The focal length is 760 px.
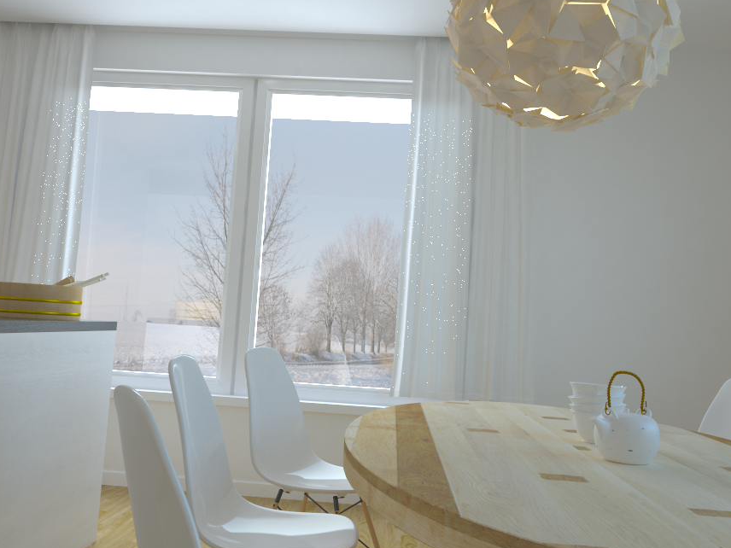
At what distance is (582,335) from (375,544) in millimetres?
2087

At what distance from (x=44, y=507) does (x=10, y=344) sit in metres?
0.72

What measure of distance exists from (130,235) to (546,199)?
98.1 inches

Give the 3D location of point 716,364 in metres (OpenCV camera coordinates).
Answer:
(1.95, 0.50, 4.30)

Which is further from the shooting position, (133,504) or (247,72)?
(247,72)

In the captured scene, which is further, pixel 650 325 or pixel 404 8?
pixel 650 325

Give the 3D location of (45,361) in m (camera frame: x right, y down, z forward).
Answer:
(-1.15, 0.31, 2.71)

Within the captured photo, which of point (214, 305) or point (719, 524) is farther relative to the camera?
point (214, 305)

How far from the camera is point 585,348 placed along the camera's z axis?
433 centimetres

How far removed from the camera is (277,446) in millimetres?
2772

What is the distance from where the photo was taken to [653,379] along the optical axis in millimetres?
4305

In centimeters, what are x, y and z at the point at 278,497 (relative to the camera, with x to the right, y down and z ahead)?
(-29, 76, 260)

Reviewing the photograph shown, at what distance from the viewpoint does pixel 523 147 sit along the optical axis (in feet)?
14.2

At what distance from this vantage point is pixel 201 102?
4596 millimetres

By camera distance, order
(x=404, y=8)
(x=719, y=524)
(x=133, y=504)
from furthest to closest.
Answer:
(x=404, y=8), (x=719, y=524), (x=133, y=504)

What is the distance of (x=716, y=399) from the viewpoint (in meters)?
2.97

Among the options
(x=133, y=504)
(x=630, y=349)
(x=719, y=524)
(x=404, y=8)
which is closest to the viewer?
(x=133, y=504)

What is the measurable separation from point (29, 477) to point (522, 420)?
1711mm

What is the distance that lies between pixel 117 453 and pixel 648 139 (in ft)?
11.7

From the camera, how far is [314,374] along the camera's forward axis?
446 centimetres

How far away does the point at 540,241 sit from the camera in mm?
4377

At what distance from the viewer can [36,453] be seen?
269 cm

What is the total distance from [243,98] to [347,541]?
3.23 meters
